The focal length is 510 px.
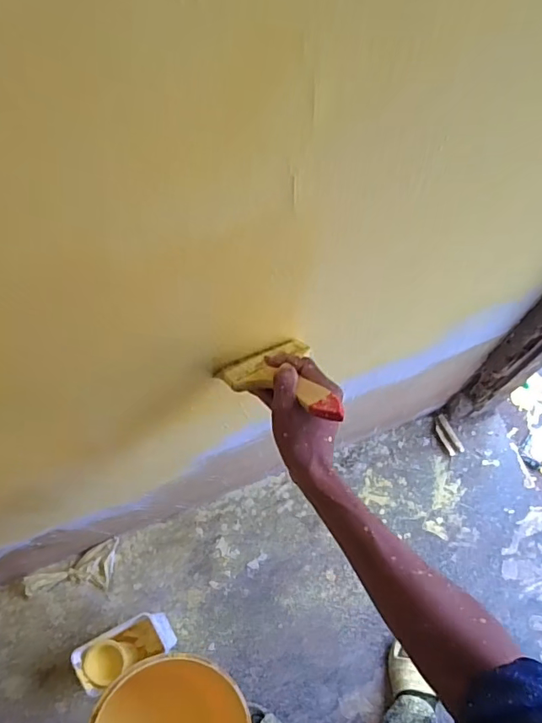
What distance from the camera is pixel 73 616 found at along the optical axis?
1.12 m

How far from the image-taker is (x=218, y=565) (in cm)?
115.5

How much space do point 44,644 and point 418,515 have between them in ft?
3.14

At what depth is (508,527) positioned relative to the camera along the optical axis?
1.14 meters

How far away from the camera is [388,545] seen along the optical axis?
0.41 m

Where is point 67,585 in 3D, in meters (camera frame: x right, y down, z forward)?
(-0.494, 0.552, 1.148)

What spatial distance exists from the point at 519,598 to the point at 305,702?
55.3 centimetres

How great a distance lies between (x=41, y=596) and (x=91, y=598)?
128 millimetres

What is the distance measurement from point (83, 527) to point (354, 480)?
2.055 feet

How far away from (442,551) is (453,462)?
21.8cm

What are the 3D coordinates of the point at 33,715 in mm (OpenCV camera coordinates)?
(-569, 846, 1053)

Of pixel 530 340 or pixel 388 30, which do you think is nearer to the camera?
pixel 388 30

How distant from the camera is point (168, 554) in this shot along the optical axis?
1.17 metres

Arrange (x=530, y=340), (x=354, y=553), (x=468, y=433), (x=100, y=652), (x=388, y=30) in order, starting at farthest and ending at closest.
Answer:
(x=468, y=433), (x=100, y=652), (x=530, y=340), (x=388, y=30), (x=354, y=553)

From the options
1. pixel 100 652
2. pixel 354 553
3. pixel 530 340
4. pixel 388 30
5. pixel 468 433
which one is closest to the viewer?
pixel 354 553

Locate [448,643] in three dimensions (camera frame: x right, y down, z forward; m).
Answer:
(0.138, 0.219, 0.351)

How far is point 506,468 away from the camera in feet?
3.93

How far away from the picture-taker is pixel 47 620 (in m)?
1.13

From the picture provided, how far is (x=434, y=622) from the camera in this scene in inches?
14.34

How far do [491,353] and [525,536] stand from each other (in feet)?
1.60

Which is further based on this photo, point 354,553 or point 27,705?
point 27,705

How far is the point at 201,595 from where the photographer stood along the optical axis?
1128 millimetres

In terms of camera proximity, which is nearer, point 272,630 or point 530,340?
point 530,340
